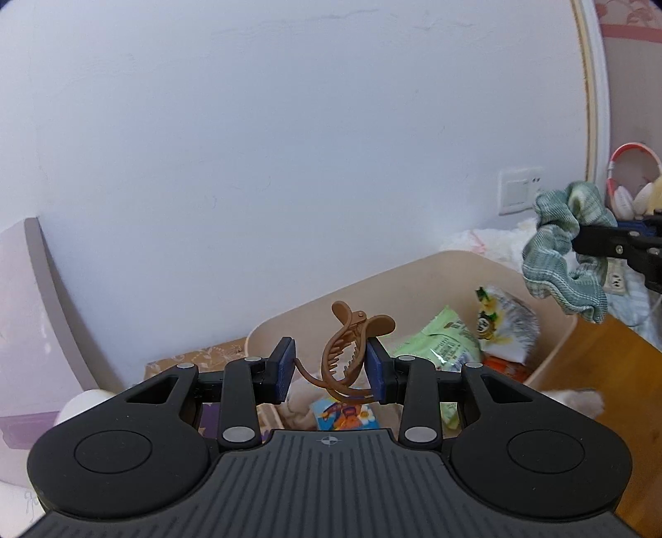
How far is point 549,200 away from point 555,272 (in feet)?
0.145

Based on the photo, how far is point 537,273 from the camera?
0.470 feet

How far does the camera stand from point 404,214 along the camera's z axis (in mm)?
476

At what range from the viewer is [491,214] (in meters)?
0.531

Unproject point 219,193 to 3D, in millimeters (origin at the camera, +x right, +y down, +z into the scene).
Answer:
(-143, -103, 380)

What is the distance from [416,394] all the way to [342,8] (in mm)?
459

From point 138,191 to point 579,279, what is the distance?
459 mm

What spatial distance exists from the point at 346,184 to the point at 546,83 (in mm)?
518

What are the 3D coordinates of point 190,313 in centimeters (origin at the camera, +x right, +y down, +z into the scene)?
(-21.2, 6.4, 43.7)

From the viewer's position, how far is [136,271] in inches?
15.13

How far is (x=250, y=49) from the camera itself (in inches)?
12.18

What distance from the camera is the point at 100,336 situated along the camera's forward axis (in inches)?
15.79

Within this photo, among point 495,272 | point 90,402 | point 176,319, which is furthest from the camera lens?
point 176,319

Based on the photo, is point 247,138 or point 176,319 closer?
point 247,138

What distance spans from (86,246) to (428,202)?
0.532 meters

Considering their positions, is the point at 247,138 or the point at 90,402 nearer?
the point at 90,402

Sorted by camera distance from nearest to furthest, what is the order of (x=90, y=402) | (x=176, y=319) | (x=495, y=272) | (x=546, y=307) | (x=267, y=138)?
(x=90, y=402) → (x=546, y=307) → (x=495, y=272) → (x=267, y=138) → (x=176, y=319)

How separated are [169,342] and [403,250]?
0.413 m

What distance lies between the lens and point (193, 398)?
0.082m

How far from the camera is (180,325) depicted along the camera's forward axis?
1.441ft

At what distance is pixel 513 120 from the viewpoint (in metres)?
0.459

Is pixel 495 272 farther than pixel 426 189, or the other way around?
pixel 426 189

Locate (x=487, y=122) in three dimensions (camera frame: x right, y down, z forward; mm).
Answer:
(277, -261, 447)
